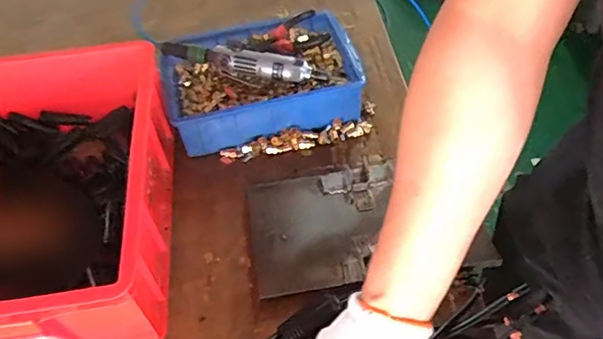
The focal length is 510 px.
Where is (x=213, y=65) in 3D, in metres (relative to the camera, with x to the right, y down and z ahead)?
(-0.136, -0.162, 0.791)

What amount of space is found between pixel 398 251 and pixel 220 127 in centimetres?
41.9

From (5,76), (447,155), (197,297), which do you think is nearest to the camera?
(447,155)

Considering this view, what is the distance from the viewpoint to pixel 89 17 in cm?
101.0

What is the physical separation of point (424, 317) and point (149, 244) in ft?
1.090

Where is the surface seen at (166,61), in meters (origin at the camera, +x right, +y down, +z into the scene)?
(-0.214, -0.171, 0.810)

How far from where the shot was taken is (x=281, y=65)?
75.0 centimetres

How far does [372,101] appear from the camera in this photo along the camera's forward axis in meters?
0.825

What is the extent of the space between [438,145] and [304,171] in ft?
1.218

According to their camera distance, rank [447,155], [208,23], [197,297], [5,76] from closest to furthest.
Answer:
[447,155] → [197,297] → [5,76] → [208,23]

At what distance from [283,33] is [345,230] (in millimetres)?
352

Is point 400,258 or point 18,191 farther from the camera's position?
point 18,191

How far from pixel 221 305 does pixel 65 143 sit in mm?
372

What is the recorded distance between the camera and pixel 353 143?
0.773 meters

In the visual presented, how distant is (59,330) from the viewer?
509 mm

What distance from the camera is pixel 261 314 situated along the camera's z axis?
59.9 centimetres

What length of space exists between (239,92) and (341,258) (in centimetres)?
32.2

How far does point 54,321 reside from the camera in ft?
1.623

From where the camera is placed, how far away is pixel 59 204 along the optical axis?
0.682 metres

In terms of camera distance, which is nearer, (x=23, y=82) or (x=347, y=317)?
(x=347, y=317)

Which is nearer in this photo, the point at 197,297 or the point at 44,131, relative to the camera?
the point at 197,297

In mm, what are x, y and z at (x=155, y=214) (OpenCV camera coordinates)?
(-196, 61, 680)

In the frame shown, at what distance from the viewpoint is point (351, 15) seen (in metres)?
0.965
